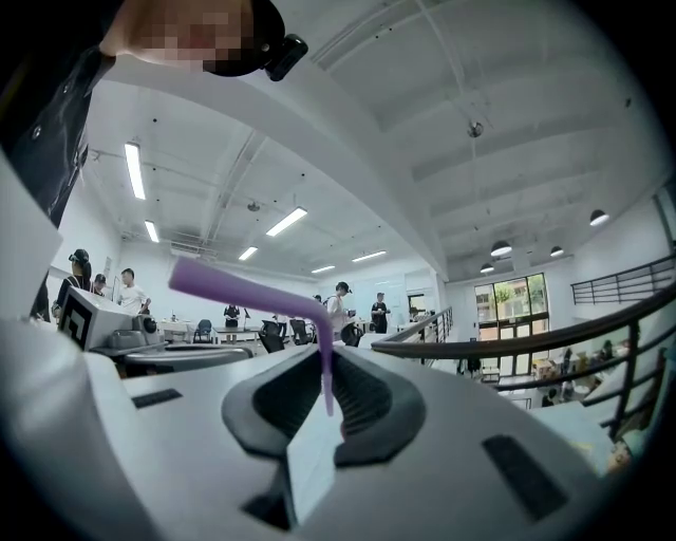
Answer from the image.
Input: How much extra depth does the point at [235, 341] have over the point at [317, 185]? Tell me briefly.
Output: With the point at [317, 185] set to zero depth, the point at [235, 341] sits at 1.34m.
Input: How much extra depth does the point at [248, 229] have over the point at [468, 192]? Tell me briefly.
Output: With the point at [468, 192] set to zero depth, the point at [248, 229] sits at 1.55m.
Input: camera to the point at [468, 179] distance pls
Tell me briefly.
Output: The range from the camera to the point at [468, 179] is 2.60m.
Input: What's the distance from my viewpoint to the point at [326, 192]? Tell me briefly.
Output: The range from the camera to the point at [326, 192] is 3.31m.
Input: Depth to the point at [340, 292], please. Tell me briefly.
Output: The point at [340, 292] appears at a camera distance of 2.91m.
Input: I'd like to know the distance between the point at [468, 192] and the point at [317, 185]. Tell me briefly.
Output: Straight-line distance, the point at [468, 192] to the point at [317, 185]: 3.65m.
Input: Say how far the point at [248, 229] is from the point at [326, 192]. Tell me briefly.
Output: The Euclidean distance from the point at [248, 229] to the point at [326, 192] measures 2.80m.
